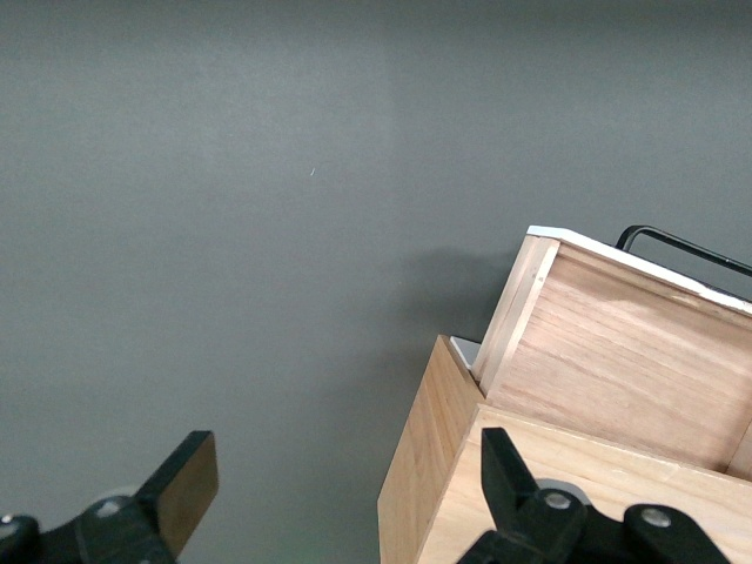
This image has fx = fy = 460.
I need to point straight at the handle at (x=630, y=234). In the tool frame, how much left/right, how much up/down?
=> 238 mm right / 88 mm up.
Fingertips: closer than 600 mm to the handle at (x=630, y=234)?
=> Yes.
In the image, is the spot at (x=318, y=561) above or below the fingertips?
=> Below.
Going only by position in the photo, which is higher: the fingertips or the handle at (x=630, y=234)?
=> The handle at (x=630, y=234).
